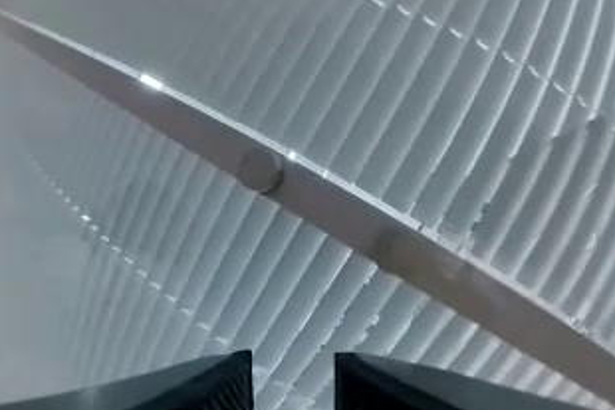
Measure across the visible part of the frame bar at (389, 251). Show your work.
Physical size: about 3.6 cm
Opposite edges: (380, 268), (406, 224)
Size in pixels = sqrt((406 - 380)^2 + (268 - 224)^2) = 51 px
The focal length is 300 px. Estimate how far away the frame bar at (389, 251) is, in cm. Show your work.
Distance from the camera = focal length * physical size / size in pixels = 300 * 3.6 / 51 = 21.2 cm
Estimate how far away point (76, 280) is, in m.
0.300
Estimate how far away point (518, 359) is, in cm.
16.7
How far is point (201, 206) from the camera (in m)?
0.248
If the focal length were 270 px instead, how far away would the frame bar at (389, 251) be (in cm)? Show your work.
Distance from the camera = focal length * physical size / size in pixels = 270 * 3.6 / 51 = 19.1 cm
